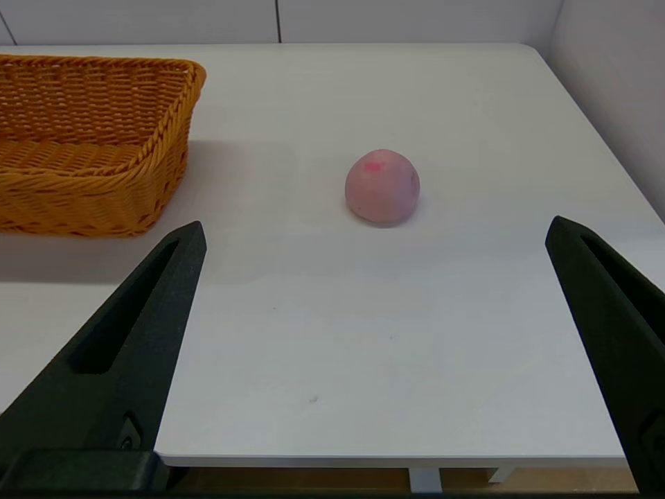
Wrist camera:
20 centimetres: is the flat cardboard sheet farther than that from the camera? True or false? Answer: I can't tell, because I don't see any flat cardboard sheet.
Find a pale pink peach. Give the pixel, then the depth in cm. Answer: (382, 186), 35.9 centimetres
